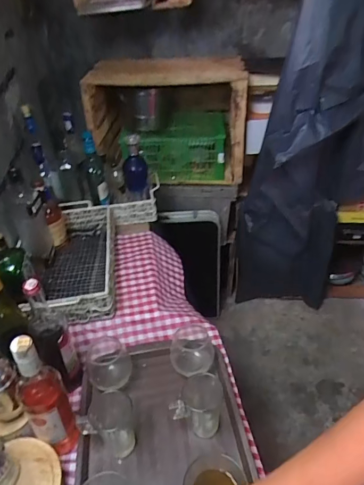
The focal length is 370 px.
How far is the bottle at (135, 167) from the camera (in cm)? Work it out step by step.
Endpoints: (135, 134), (135, 193)
True span: about 18.0 cm
Apparent span = 193 - 134 = 59 px
Depth = focal length * true span / apparent span = 370 * 18.0 / 59 = 112.9 cm
